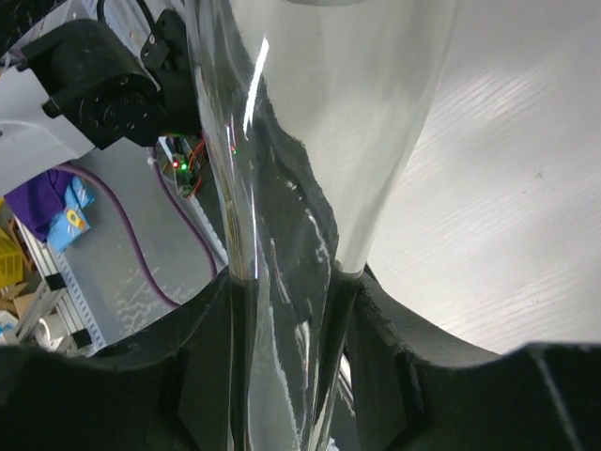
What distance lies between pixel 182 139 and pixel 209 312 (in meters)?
0.373

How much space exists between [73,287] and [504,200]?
2.151ft

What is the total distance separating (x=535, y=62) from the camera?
246mm

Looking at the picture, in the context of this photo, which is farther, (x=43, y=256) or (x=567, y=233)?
(x=43, y=256)

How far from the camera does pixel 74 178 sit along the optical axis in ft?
1.869

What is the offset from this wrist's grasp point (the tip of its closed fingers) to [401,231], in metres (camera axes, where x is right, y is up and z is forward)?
(0.082, 0.013, 0.169)

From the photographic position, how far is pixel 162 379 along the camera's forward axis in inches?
2.13

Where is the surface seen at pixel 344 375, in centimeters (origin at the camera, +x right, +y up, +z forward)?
(4.0, -13.7, 37.1)

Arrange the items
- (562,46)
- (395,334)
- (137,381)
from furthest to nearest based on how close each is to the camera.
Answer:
(562,46), (395,334), (137,381)

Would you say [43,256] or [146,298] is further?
[43,256]

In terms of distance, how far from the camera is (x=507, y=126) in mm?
262

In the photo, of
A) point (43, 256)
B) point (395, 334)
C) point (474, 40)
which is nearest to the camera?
point (395, 334)

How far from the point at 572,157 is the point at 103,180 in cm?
53.1

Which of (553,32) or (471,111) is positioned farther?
(471,111)

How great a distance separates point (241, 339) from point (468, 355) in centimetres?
6.3

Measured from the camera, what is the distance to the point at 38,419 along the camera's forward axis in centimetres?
3.4

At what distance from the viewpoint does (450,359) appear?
0.065 meters

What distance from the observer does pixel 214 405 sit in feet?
0.285

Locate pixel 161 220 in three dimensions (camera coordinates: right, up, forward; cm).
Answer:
(-17.0, 0.6, 49.2)

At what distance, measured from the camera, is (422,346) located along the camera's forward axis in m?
0.075

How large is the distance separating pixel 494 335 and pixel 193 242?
318mm

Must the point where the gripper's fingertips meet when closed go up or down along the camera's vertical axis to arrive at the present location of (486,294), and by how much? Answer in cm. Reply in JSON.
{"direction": "down", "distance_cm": 3.2}

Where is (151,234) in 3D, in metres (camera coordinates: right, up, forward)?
(-0.187, -0.011, 0.508)

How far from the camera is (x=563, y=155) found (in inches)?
9.72

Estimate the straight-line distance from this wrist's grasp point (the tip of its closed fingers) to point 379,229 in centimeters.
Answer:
19.2

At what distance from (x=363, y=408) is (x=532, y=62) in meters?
0.243

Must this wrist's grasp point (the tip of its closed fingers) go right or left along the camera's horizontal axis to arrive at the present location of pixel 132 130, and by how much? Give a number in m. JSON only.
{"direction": "left", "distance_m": 0.134}
